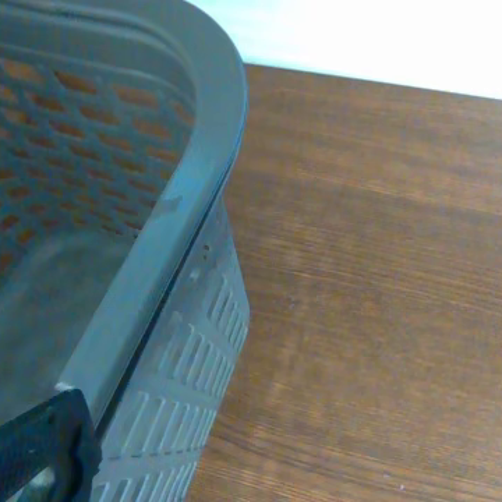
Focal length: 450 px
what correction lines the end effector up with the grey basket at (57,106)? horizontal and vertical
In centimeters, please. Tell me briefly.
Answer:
That's 15.5 centimetres to the left and 3.2 centimetres up.
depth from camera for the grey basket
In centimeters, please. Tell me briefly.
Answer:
Its depth is about 26.8 centimetres.
